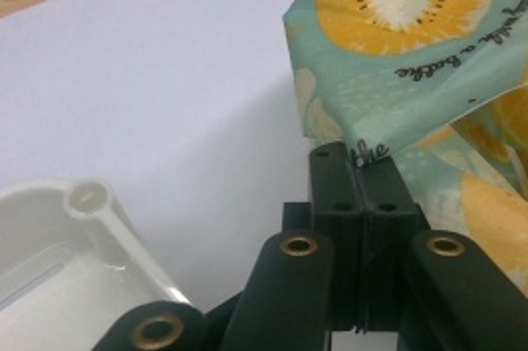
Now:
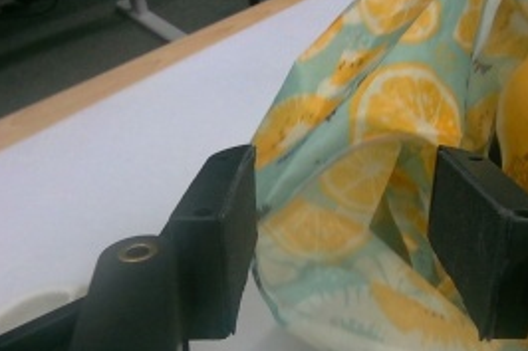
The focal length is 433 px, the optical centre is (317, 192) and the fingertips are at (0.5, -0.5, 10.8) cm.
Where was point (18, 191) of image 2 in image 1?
[6, 73]
